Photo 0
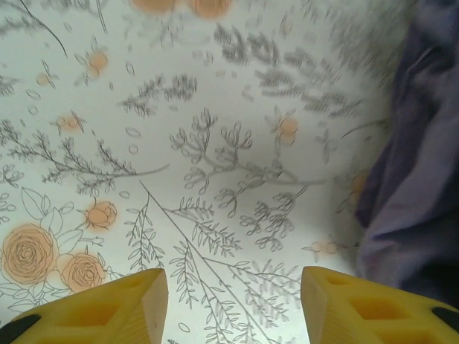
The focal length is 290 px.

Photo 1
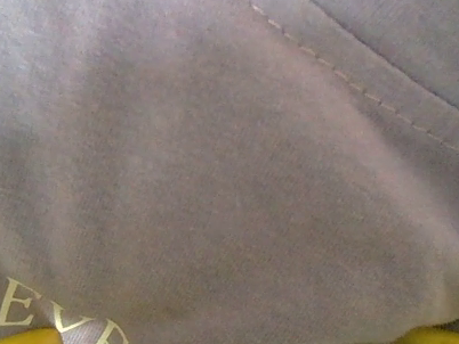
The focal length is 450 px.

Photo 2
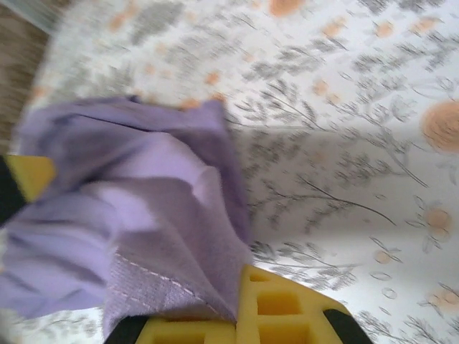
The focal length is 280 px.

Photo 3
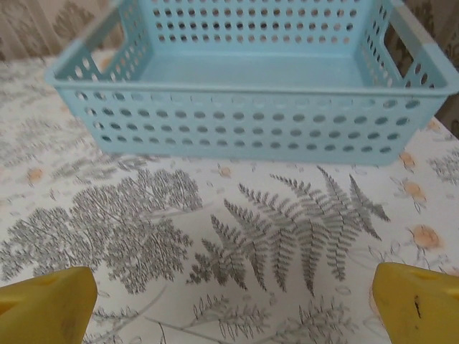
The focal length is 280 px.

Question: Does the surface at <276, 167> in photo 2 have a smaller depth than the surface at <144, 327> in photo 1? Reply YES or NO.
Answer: NO

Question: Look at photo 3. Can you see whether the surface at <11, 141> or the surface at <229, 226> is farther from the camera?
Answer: surface at <11, 141>

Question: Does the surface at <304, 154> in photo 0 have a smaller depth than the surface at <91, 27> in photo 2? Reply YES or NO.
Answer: YES

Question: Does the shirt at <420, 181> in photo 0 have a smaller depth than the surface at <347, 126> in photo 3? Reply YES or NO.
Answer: YES

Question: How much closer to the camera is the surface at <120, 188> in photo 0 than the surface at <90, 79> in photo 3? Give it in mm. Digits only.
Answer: 58

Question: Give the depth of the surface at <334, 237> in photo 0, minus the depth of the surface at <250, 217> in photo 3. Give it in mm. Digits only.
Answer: -42

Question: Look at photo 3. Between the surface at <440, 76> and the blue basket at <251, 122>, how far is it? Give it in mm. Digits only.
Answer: 133

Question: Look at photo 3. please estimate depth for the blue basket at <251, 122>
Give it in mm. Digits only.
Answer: 215

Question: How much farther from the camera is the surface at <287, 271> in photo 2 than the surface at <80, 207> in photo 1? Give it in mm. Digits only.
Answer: 136

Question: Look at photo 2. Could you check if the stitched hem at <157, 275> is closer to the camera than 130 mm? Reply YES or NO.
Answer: YES

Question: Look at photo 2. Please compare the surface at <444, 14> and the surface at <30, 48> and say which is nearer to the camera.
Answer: surface at <444, 14>

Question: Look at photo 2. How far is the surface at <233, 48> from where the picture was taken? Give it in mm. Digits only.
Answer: 329

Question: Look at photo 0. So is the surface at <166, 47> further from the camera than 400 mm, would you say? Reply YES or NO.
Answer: NO

